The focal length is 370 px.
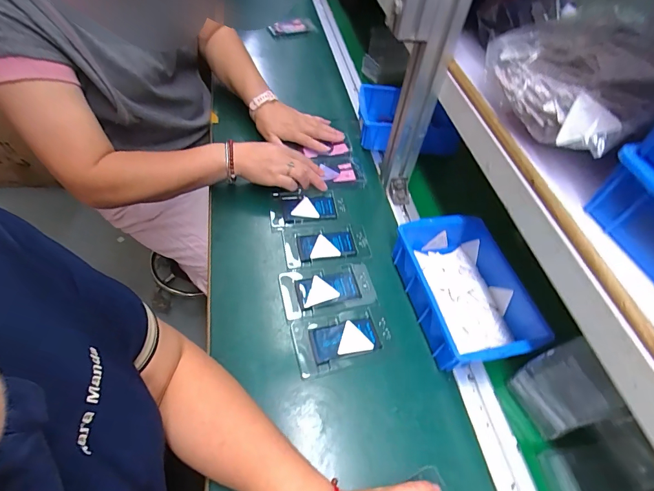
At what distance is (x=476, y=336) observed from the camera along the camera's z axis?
1.571 ft

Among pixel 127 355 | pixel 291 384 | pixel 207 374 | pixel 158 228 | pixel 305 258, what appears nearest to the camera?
pixel 127 355

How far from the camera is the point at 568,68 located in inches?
13.78

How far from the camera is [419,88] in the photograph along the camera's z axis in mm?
535

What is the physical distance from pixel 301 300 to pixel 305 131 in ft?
1.160

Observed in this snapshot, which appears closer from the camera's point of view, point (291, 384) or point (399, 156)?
point (291, 384)

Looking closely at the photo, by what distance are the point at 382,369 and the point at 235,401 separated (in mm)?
181

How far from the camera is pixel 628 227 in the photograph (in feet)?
0.959

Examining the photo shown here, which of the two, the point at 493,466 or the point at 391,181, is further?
the point at 391,181

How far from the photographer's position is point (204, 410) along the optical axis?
1.177 feet

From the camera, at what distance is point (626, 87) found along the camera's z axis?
0.311 m

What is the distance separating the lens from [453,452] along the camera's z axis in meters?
0.413

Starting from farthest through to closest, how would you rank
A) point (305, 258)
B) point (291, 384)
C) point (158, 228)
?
point (158, 228) → point (305, 258) → point (291, 384)

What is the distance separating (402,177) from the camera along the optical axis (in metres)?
0.616

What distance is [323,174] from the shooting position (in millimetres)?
650

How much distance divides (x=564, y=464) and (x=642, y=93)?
38.4cm

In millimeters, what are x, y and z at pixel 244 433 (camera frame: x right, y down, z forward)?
(-78, 179, 347)

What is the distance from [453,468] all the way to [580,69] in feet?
1.394

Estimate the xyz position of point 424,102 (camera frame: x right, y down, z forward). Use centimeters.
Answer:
(14.5, -21.4, 54.6)

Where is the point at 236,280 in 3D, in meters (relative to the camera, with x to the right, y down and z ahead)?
(-0.130, 0.049, 0.522)

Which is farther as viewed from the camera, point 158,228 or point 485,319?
point 158,228

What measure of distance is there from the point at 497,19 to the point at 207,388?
0.571 meters

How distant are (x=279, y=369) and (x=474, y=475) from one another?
0.247 meters
